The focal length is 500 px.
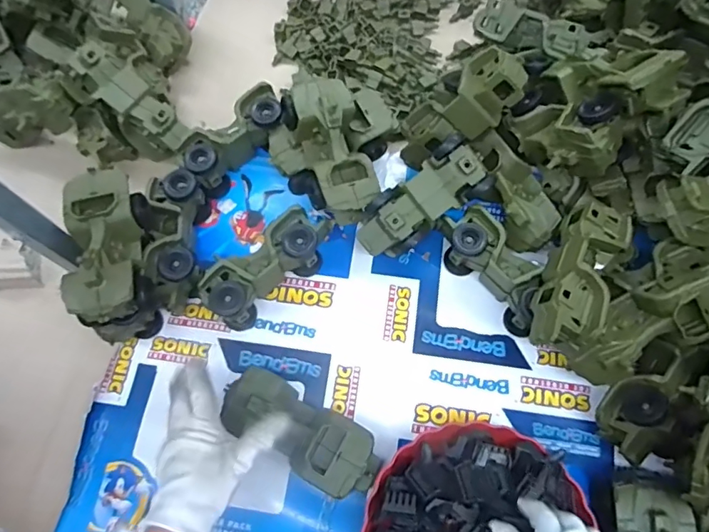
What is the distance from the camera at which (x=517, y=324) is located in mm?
614

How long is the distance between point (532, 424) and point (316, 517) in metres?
0.281

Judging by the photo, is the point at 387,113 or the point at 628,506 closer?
the point at 628,506

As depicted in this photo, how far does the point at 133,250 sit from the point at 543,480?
53.0 centimetres

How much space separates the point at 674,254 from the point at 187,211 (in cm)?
60.8

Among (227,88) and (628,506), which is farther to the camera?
(227,88)

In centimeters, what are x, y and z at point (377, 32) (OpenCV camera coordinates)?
(3.8, -38.1, 81.3)

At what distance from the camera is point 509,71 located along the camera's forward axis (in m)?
0.612

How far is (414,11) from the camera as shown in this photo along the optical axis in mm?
833

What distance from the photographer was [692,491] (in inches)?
18.22

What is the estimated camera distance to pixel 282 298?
67.6 cm

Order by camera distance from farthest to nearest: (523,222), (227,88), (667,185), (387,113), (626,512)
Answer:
1. (227,88)
2. (387,113)
3. (523,222)
4. (667,185)
5. (626,512)

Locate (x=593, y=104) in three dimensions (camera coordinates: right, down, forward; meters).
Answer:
(0.282, -0.190, 0.586)

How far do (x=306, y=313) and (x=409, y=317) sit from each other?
13.7cm

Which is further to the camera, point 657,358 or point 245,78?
point 245,78

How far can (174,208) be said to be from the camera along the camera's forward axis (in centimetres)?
64.9

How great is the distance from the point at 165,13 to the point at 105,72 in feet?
0.562

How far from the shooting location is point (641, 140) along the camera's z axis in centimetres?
63.1

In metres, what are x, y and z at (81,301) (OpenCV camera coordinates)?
(-0.294, 0.038, 0.536)

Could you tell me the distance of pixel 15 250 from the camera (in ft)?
2.258

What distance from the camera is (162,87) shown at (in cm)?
75.7

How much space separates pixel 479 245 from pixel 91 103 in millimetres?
573

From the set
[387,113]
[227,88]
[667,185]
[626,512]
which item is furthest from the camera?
[227,88]
